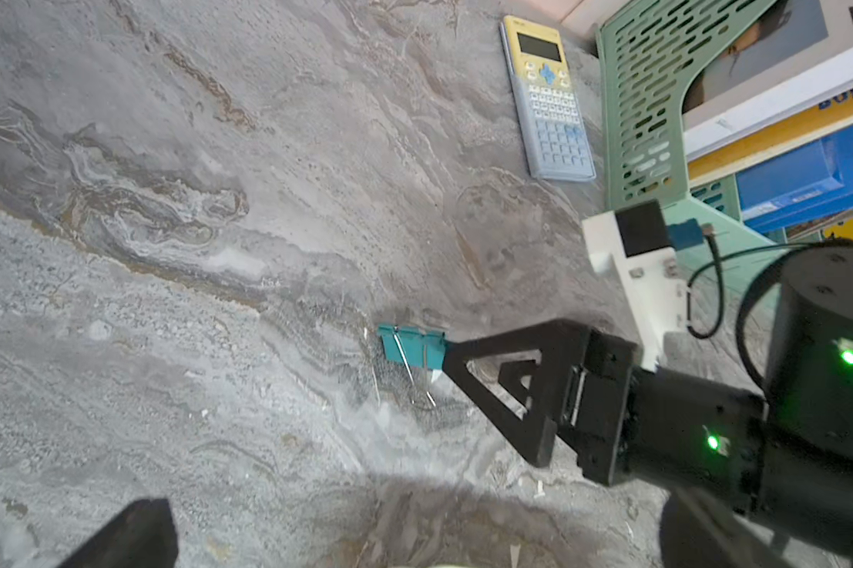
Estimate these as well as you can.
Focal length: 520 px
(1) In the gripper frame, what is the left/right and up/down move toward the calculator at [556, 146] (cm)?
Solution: right: 13.2 centimeters, down: 7.6 centimeters
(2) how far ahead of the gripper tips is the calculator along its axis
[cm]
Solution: approximately 40.6 centimeters
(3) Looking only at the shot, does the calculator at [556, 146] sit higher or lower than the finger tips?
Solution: higher
